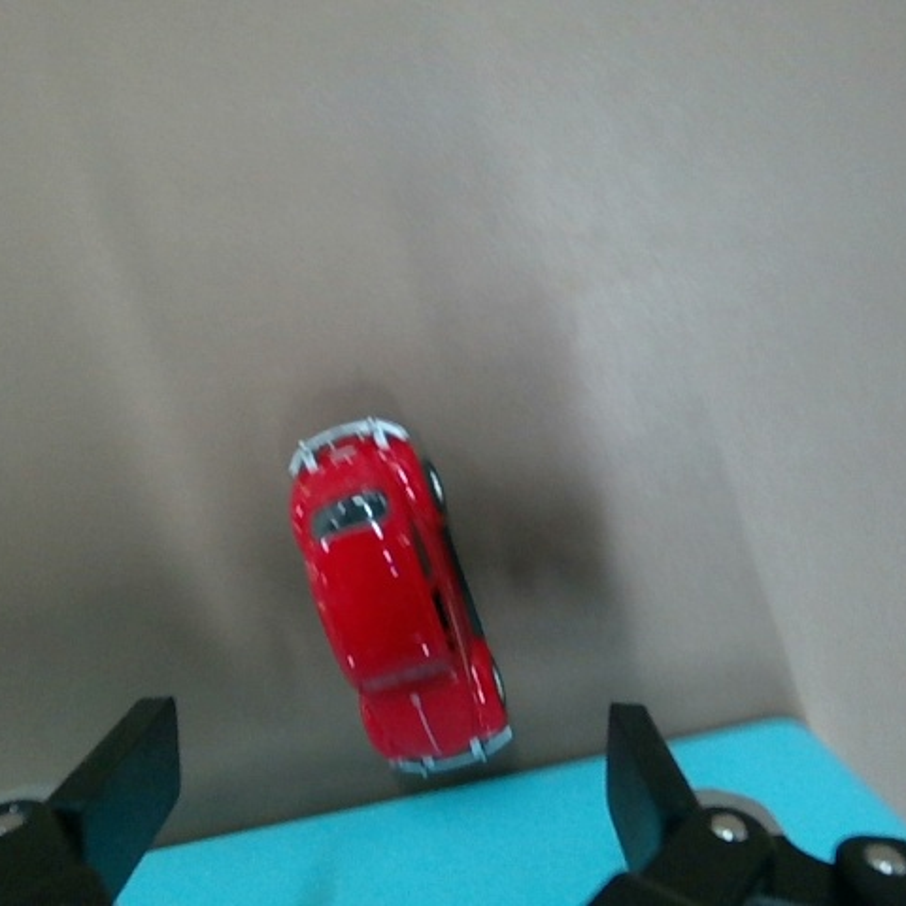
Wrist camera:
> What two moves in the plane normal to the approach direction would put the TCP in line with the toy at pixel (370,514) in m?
0.011 metres to the left / 0.036 metres up
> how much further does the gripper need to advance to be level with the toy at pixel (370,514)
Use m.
0.057 metres
